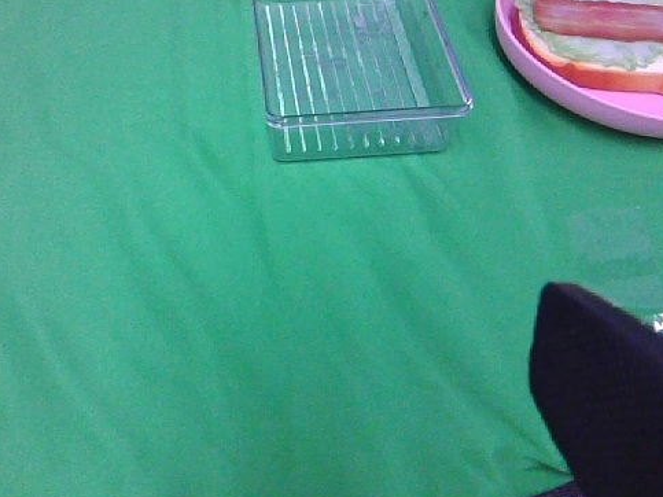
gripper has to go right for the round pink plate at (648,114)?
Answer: Yes.
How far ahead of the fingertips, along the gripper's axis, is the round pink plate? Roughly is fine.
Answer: 13 inches.
